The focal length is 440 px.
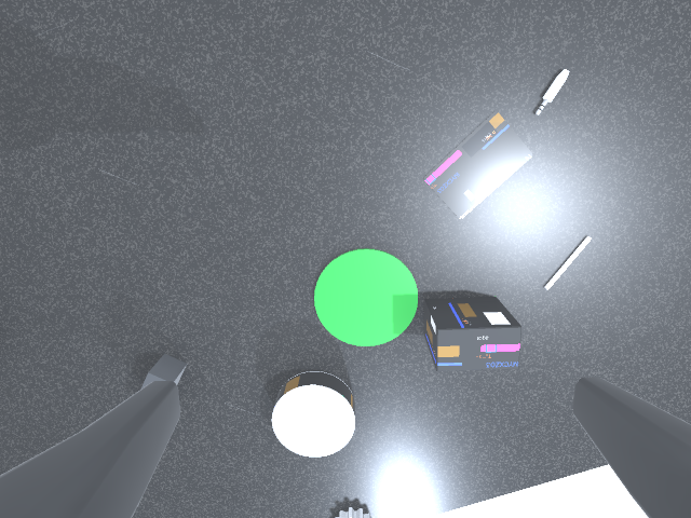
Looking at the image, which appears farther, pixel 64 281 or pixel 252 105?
pixel 64 281

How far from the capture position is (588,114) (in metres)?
0.385

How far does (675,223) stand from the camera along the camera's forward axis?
410mm

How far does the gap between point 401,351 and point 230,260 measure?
0.645 feet

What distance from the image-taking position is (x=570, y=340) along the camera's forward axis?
445 mm

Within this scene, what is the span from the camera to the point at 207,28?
14.63 inches

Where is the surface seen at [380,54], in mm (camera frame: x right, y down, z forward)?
(30, -176, 375)

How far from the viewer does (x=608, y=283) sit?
0.428m

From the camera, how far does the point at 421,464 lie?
1.611ft

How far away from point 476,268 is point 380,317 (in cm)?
10.6

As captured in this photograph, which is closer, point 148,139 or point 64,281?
point 148,139

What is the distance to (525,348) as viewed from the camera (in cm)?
44.9

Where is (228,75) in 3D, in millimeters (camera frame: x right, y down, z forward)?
(-103, -161, 382)

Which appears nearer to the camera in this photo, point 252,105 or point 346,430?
point 252,105

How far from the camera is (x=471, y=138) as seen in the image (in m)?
0.392

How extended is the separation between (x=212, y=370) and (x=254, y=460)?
12.0 cm

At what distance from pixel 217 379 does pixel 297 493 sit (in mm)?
170
